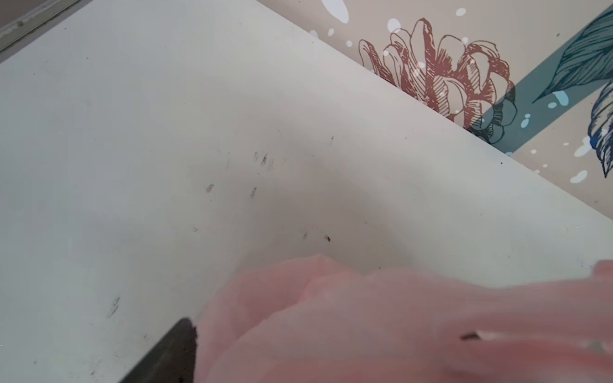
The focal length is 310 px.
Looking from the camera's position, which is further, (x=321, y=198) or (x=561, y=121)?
(x=561, y=121)

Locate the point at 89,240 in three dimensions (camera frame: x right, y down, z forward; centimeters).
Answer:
(-16.2, 3.3, 24.3)

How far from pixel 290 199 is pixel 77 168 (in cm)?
18.1

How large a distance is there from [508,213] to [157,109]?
1.507ft

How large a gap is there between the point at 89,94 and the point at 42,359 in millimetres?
197

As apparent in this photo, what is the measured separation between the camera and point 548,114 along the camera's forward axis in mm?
435

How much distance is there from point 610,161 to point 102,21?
0.711m

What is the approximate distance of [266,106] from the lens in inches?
13.77

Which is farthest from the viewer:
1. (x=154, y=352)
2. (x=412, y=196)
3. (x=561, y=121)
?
(x=561, y=121)

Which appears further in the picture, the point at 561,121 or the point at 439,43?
the point at 561,121

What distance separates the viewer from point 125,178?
268 mm

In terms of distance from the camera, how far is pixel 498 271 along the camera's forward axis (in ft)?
1.251

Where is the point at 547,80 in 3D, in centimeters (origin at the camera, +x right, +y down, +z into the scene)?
(32.9, -14.2, 39.8)

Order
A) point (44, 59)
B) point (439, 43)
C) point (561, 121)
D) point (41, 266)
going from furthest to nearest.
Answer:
point (561, 121) → point (439, 43) → point (44, 59) → point (41, 266)

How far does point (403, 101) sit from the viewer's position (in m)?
0.445

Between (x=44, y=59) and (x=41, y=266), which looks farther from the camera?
(x=44, y=59)

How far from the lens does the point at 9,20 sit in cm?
32.8

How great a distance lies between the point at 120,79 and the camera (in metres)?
0.299

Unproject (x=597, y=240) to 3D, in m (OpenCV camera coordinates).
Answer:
(0.454, 0.070, 0.480)

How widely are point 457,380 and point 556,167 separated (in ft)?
1.832

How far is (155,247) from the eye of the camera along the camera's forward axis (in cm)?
25.8

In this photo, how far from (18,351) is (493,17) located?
1.732 feet

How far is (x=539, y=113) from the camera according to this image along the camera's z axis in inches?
17.23
